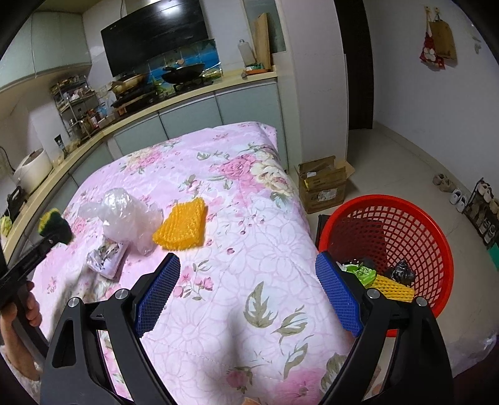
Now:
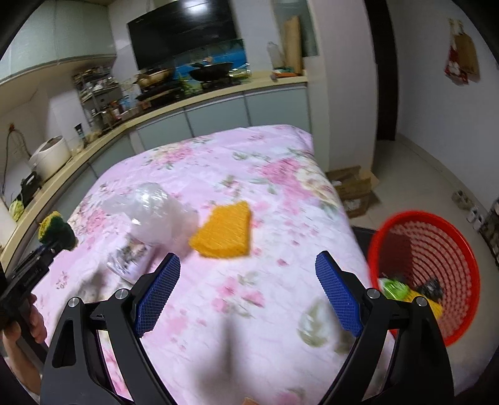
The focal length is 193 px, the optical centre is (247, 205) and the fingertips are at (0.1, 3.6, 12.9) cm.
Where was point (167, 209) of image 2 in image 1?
[131, 210]
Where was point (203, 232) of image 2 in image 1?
[164, 228]
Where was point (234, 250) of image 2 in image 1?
[189, 242]
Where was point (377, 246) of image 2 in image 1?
[328, 231]
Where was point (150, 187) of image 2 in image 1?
[116, 192]
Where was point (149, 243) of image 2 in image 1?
[120, 241]
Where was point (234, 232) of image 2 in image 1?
[189, 226]
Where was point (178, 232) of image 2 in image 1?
[143, 230]
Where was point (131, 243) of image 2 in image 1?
[106, 243]
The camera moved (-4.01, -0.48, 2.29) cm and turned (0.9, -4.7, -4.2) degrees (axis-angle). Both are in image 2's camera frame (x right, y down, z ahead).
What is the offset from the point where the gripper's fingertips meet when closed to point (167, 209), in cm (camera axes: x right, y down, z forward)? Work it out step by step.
In image 1: (131, 210)
Lens distortion: too large to triangulate
Depth ~ 19.3 cm
Right of the camera ~ -8.6 cm
Down from the camera ~ 0.5 cm
From the fingertips = (right, down, depth) - fingertips = (-8.6, 0.5, 19.3) - (0.1, 3.6, 12.9) = (-8.7, -3.1, 6.4) cm
Is that point where the fingertips would close? no
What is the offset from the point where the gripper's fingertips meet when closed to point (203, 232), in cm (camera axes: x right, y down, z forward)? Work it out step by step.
In image 1: (164, 228)
Lens distortion: too large to triangulate
Depth ~ 21.8 cm
Right of the camera ~ -5.1 cm
Down from the camera ~ 3.2 cm
From the fingertips = (right, down, depth) - fingertips = (-5.1, 3.2, 21.8) - (0.1, 3.6, 12.9) = (-5.2, -0.4, 8.9) cm
Is that point where the fingertips would close? no
